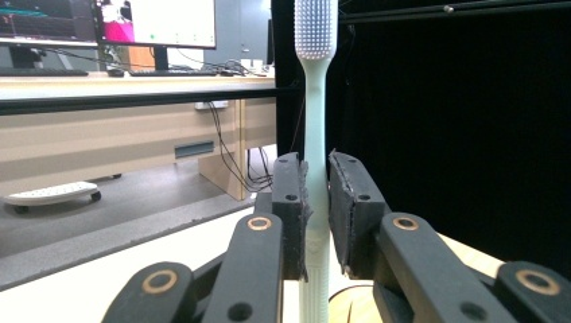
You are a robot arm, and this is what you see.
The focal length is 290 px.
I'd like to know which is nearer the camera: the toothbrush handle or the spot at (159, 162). the toothbrush handle
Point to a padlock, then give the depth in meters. not in this picture
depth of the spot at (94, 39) 1.416 m
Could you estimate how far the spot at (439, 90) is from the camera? 0.959 m
